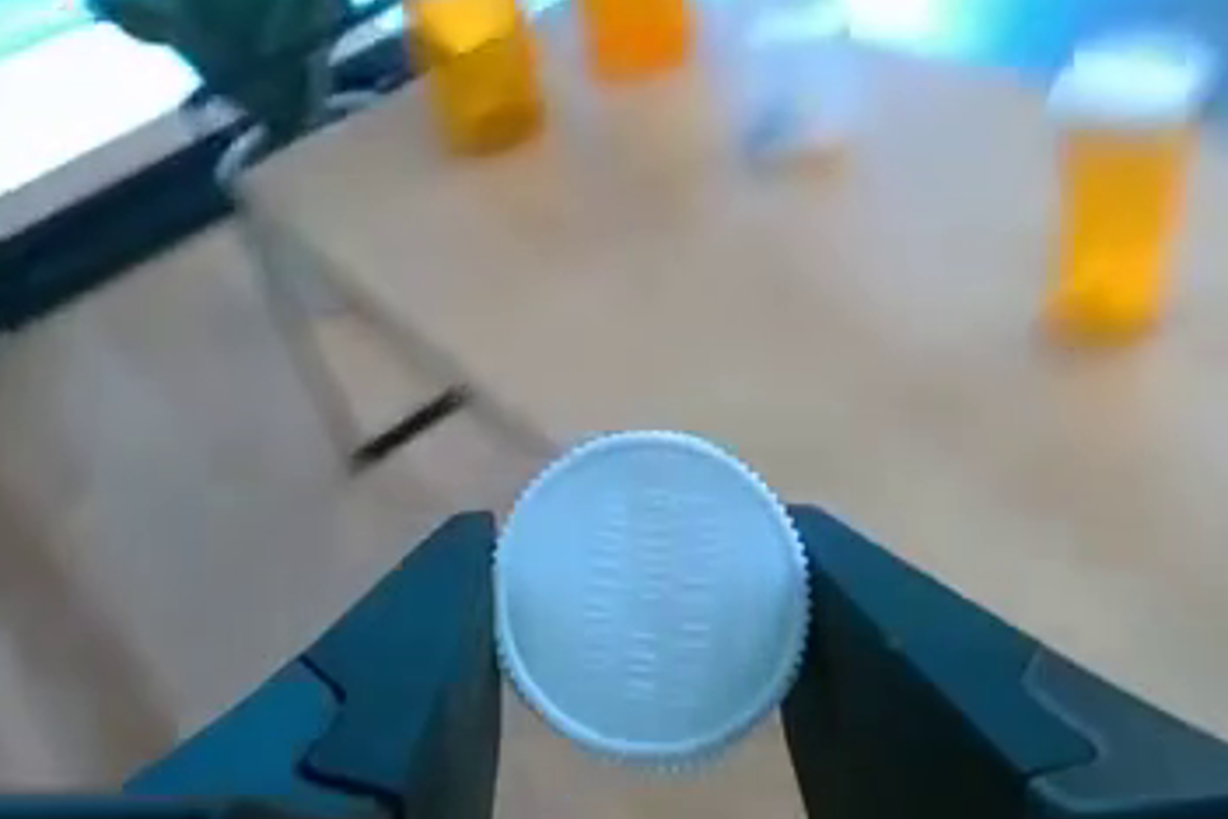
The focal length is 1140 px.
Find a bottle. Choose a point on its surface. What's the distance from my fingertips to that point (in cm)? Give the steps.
Where the fingertips would meet: pixel (641, 558), depth ≈ 10.9 cm
Bottle: pixel (655, 593), depth ≈ 9.2 cm
Ahead = object depth - fingertip depth = 9.2 - 10.9 = -1.7 cm
Right of the fingertips ≈ 0.0 cm
Down from the fingertips ≈ 0.0 cm
Straight-line distance = sqrt(ahead^2 + right^2 + down^2) = sqrt((-1.7)^2 + 0.0^2 + 0.0^2) = 1.7 cm
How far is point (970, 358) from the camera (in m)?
0.261
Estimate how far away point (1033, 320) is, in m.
0.266
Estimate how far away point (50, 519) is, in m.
0.517
